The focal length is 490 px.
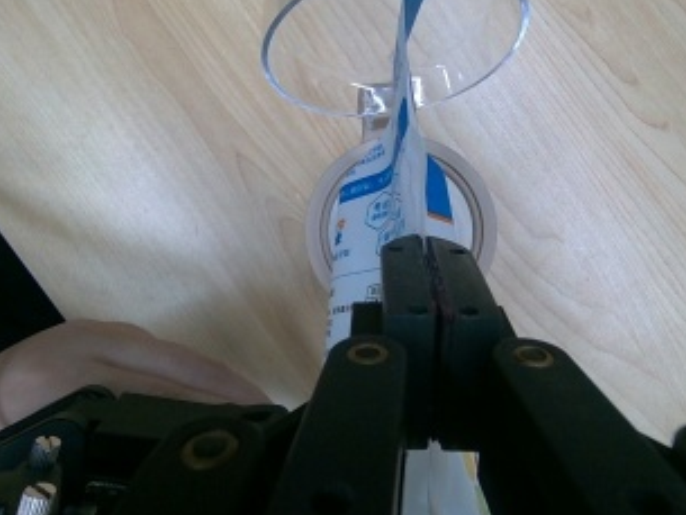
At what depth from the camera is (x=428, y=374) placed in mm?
84

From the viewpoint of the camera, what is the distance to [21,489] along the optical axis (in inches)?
4.55

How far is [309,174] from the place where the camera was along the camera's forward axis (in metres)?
0.293

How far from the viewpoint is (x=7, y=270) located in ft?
1.022

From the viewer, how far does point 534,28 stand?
287 mm

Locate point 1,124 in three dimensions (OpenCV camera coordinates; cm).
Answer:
(-19.8, -7.7, 30.0)

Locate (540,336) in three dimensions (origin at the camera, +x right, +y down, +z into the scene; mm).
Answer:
(120, 48, 288)

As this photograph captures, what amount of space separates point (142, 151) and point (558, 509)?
0.296 meters

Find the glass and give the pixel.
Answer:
[300,59]

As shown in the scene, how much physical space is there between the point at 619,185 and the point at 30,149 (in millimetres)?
352

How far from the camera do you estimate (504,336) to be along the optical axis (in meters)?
0.080

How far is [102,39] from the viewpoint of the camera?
0.298m

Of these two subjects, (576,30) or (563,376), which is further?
(576,30)

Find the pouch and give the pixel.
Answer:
(408, 160)

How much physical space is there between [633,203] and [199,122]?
0.873ft

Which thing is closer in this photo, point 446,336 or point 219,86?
point 446,336

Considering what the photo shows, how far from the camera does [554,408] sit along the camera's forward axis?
61 millimetres

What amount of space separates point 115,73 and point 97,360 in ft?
0.637

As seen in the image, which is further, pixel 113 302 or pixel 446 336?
pixel 113 302
